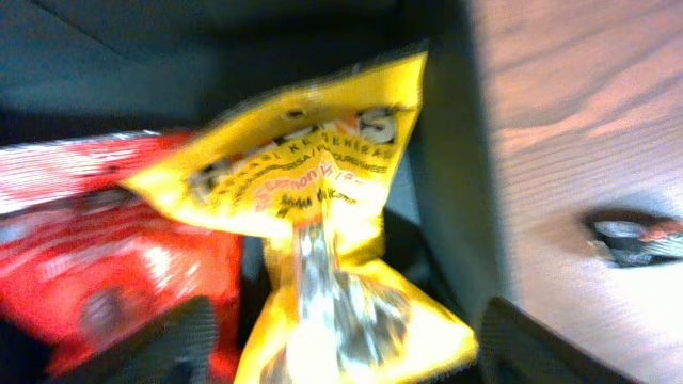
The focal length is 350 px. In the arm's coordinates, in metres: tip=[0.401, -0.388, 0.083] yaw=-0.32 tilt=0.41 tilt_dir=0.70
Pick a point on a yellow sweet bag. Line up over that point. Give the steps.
Yellow sweet bag: pixel (295, 192)
Where the gripper would land: (305, 239)
Offset right in the image ~ -0.007 m
Offset up in the image ~ 0.028 m
Image right, in the arm's axes = (cos(yaw), sin(yaw)) = (cos(-0.32), sin(-0.32)) = (0.949, -0.315)
Image up, in the arm's axes = (-sin(yaw), cos(yaw)) = (0.315, 0.949)
Move = offset right * image right + offset up * image up = -0.007 * (0.949, -0.315) + 0.028 * (0.315, 0.949) = (0.002, 0.029) m
Target = tip + move = (0.401, -0.388) + (0.002, 0.029) = (0.403, -0.359) m
Length of the move = sqrt(0.002**2 + 0.029**2) = 0.029 m
Lined up already (within 0.02 m)? 0.029 >= 0.02, so no
